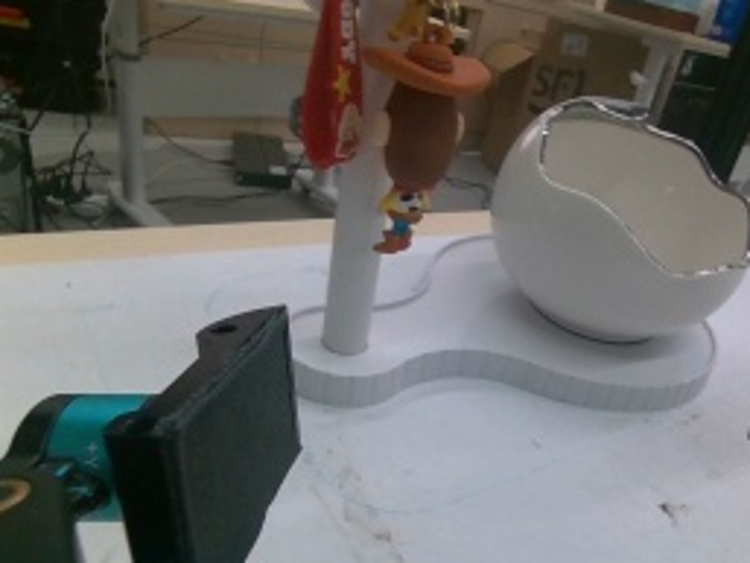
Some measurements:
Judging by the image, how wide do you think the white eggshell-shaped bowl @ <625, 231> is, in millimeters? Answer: 127 mm
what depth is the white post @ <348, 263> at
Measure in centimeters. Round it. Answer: 25 cm
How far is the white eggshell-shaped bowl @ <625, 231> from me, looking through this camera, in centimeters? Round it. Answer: 27 cm
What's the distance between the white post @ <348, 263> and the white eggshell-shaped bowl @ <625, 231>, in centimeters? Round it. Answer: 12 cm
